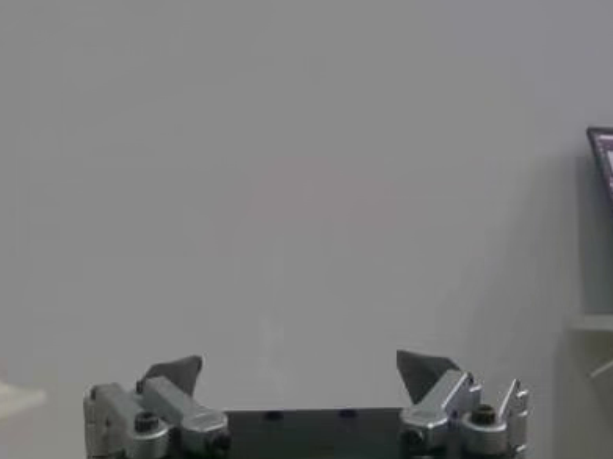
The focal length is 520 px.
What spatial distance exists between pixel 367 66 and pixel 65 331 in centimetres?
49.5

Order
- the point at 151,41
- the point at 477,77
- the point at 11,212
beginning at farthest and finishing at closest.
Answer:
1. the point at 477,77
2. the point at 151,41
3. the point at 11,212

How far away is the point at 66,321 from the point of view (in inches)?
22.87

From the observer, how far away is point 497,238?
674mm

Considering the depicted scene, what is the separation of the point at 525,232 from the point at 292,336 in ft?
1.091

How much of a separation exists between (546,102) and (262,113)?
1.260ft

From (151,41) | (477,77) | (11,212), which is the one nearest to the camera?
(11,212)

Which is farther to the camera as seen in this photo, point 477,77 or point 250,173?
point 477,77

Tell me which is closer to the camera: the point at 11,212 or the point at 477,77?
the point at 11,212

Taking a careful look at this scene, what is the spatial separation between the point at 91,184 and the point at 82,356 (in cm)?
20.2

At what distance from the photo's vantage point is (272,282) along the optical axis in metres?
0.621

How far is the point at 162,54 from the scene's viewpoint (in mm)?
643

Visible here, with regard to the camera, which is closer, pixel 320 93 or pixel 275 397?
pixel 275 397

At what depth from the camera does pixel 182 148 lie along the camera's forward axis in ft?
2.066

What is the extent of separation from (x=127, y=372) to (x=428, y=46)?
0.560 m

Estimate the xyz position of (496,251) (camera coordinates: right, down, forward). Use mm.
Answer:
(243, 29, 671)

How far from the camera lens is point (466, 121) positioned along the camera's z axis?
0.691m

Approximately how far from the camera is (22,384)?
0.563 meters

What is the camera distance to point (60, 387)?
0.568 metres

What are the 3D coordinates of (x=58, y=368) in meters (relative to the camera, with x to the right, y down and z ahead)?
(-0.284, 0.159, 0.572)

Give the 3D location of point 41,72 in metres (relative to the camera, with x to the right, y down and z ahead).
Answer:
(-0.320, -0.189, 0.617)

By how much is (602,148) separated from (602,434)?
0.367 metres

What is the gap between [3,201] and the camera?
589 mm
